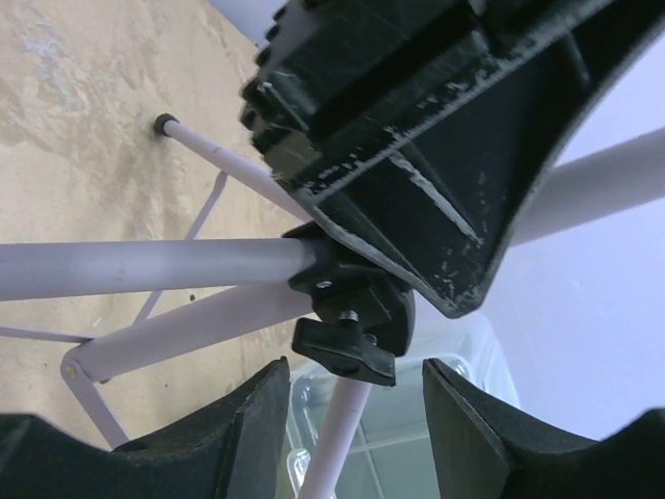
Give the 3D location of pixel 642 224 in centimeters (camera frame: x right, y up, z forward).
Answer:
(33.0, 2.7, 45.5)

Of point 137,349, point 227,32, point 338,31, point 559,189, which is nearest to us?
point 338,31

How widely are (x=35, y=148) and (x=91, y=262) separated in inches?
9.72

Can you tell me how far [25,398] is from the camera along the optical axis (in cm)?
24.8

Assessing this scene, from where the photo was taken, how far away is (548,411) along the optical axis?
466mm

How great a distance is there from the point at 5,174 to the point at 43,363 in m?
0.12

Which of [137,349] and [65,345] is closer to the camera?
[137,349]

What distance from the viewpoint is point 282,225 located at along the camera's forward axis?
568mm

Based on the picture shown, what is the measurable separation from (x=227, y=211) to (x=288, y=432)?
27.2cm

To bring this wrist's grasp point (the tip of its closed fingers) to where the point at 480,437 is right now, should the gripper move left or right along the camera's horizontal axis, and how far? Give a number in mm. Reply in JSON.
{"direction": "right", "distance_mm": 17}

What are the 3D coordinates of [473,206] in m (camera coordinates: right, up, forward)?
(0.036, 0.011, 0.114)

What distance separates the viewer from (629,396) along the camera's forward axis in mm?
437

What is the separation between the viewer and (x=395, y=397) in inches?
9.87

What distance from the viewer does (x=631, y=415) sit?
0.43m

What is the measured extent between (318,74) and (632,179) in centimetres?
9.4

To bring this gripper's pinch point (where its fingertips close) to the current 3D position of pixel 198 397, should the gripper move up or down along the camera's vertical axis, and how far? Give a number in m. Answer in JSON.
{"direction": "down", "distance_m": 0.077}

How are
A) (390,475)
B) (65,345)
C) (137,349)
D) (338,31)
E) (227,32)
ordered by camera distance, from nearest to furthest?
(338,31)
(137,349)
(390,475)
(65,345)
(227,32)

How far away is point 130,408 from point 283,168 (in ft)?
0.89

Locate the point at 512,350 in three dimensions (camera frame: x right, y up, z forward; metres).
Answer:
(0.202, -0.113, 0.490)

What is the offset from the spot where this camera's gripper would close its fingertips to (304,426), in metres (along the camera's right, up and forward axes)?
(-0.023, -0.065, 0.116)

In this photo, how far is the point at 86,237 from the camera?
12.41 inches

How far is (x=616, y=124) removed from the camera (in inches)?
18.93

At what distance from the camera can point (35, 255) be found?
0.10 meters

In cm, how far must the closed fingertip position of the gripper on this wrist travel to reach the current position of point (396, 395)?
11.8

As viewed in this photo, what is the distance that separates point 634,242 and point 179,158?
470 millimetres

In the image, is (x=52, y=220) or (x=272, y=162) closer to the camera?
(x=272, y=162)
